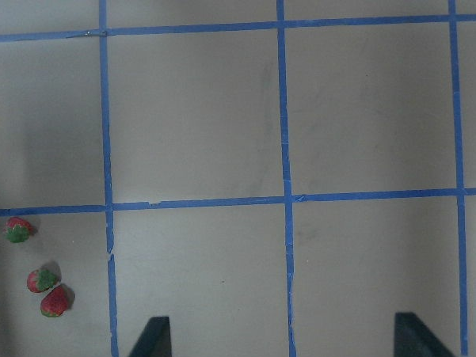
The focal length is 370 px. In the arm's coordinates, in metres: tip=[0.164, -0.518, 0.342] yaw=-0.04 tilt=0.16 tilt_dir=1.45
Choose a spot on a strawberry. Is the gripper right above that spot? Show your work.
Strawberry: pixel (42, 280)
Where the gripper would land: (261, 247)
Gap right in the image ≈ -0.285 m
Gap up in the image ≈ -0.036 m
Image right, in the arm's axes = (cos(yaw), sin(yaw)) = (cos(-0.04), sin(-0.04)) = (0.999, -0.040)
Image up, in the arm's axes = (-sin(yaw), cos(yaw)) = (0.040, 0.999)
Move = gap right · image right + gap up · image up = -0.285 · (0.999, -0.040) + (-0.036) · (0.040, 0.999) = (-0.286, -0.025) m
Target = tip + move = (0.164, -0.518) + (-0.286, -0.025) = (-0.122, -0.543) m
Length of the move = √((-0.286)² + (-0.025)²) = 0.287 m
Lined up (within 0.02 m)? 0.287 ≥ 0.02, so no
